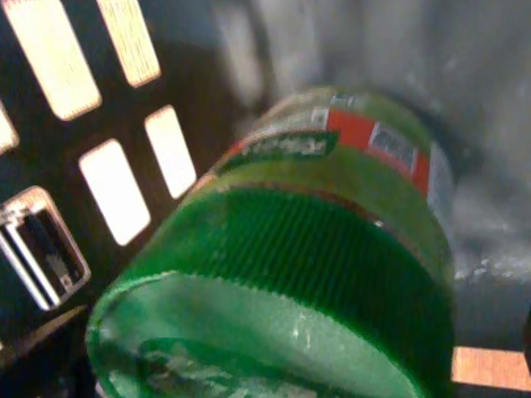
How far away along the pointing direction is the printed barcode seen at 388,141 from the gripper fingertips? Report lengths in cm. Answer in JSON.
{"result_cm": 2}
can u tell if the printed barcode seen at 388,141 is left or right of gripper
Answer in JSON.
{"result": "right"}
